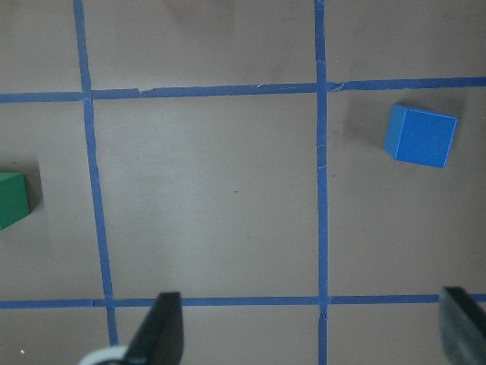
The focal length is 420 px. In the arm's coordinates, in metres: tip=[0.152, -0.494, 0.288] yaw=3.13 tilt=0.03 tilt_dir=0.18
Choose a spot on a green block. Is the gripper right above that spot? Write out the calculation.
Green block: at (5, 187)
Going straight down, the gripper lands at: (297, 168)
Error right in the image ≈ -0.299 m
Error up in the image ≈ -0.011 m
Image right, in the arm's axes = (cos(yaw), sin(yaw)) = (cos(3.13), sin(3.13)) = (-1.000, 0.012)
Image up, in the arm's axes = (-sin(yaw), cos(yaw)) = (-0.012, -1.000)
Move = error right * image right + error up * image up = -0.299 * (-1.000, 0.012) + (-0.011) * (-0.012, -1.000) = (0.299, 0.007) m
Target = tip + move = (0.152, -0.494) + (0.299, 0.007) = (0.451, -0.487) m
Distance to move = sqrt(0.299^2 + 0.007^2) = 0.299 m
Lined up (within 0.02 m)? 0.299 >= 0.02, so no
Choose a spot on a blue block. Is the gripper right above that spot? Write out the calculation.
Blue block: at (419, 135)
Going straight down, the gripper lands at: (297, 168)
Error right in the image ≈ 0.112 m
Error up in the image ≈ 0.038 m
Image right, in the arm's axes = (cos(yaw), sin(yaw)) = (cos(3.13), sin(3.13)) = (-1.000, 0.012)
Image up, in the arm's axes = (-sin(yaw), cos(yaw)) = (-0.012, -1.000)
Move = error right * image right + error up * image up = 0.112 * (-1.000, 0.012) + 0.038 * (-0.012, -1.000) = (-0.112, -0.037) m
Target = tip + move = (0.152, -0.494) + (-0.112, -0.037) = (0.040, -0.531) m
Distance to move = sqrt((-0.112)^2 + (-0.037)^2) = 0.118 m
Lined up (within 0.02 m)? 0.118 >= 0.02, so no
